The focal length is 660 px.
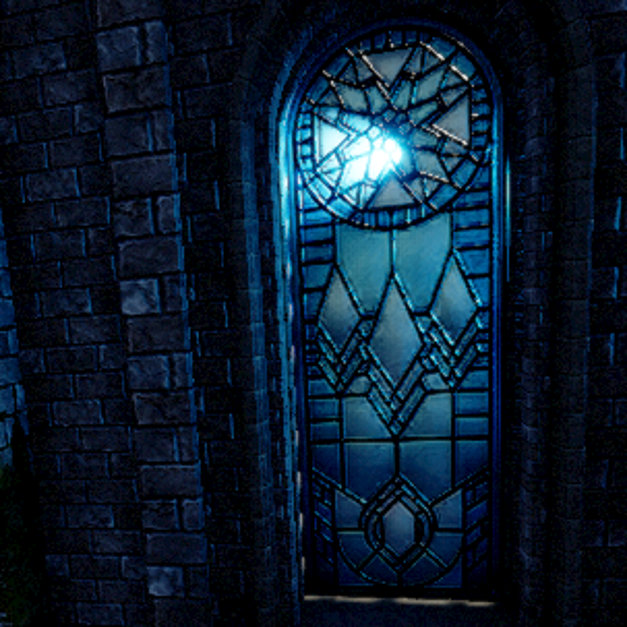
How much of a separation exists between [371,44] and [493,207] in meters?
1.24

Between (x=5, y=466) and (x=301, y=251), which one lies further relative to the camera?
(x=301, y=251)

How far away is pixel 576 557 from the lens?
390cm

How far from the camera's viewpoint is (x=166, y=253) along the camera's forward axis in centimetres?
416

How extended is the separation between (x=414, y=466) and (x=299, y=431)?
80 centimetres

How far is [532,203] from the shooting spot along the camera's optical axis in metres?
4.10

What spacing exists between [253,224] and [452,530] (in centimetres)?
244

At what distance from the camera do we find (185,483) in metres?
4.20

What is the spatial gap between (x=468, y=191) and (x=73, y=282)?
2542mm

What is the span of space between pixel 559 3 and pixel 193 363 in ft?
8.62

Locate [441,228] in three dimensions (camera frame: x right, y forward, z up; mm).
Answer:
(746, 4548, 481)

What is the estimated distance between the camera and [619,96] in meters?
4.11

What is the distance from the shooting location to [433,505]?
460 centimetres

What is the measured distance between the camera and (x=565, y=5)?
3832 millimetres

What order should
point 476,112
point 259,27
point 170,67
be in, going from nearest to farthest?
1. point 259,27
2. point 170,67
3. point 476,112

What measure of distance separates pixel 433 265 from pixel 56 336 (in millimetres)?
2489

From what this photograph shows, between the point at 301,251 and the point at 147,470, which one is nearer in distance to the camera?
the point at 147,470

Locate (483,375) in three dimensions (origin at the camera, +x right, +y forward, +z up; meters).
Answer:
(1.04, 4.56, -0.44)

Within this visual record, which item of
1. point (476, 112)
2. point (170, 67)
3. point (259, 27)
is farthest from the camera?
point (476, 112)

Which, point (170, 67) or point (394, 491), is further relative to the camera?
point (394, 491)

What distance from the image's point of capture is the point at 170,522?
4208 millimetres

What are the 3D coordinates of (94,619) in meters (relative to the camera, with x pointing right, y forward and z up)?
(-1.57, 4.32, -2.22)

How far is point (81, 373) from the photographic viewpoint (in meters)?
4.27
